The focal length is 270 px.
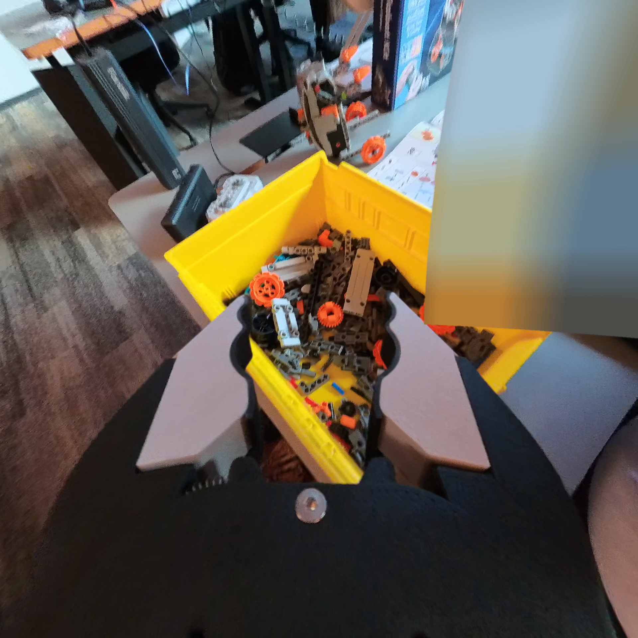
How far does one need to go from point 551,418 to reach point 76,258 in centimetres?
211.4

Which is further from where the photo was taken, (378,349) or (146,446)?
(378,349)

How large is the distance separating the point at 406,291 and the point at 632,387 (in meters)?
0.219

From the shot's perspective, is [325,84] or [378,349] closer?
[378,349]

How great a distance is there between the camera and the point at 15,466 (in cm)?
102.6

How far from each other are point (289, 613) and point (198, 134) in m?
2.543

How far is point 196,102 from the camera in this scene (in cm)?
224.0

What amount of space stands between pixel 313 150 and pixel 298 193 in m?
0.230

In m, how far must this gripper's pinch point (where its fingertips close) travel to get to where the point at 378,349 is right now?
0.147

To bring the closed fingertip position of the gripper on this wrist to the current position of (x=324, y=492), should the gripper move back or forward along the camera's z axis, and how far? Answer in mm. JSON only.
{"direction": "back", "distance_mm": 101}

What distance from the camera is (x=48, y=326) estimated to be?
1.334 m

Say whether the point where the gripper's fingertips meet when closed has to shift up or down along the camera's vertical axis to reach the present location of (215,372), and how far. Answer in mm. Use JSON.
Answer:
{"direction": "down", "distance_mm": 31}

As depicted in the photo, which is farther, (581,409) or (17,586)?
(17,586)

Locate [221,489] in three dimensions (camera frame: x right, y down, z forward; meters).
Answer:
(-0.019, 0.033, 0.052)

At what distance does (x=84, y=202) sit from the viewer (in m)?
1.806

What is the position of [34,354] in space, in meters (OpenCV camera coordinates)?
(-1.345, 0.169, 1.263)

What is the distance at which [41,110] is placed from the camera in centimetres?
266.8

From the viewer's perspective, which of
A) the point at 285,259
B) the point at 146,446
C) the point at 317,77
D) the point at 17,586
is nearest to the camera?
the point at 146,446

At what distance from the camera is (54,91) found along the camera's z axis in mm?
1156

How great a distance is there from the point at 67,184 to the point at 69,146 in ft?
1.936

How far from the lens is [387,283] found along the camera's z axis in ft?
1.027

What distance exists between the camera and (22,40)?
100.2 cm

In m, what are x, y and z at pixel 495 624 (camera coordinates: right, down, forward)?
(0.025, 0.043, 0.038)

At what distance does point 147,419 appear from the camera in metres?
0.070

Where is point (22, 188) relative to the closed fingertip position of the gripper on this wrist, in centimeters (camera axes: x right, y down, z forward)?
(-222.5, -96.6, 185.4)

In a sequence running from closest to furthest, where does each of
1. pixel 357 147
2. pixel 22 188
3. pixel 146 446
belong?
pixel 146 446, pixel 357 147, pixel 22 188

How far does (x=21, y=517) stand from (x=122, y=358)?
60.4cm
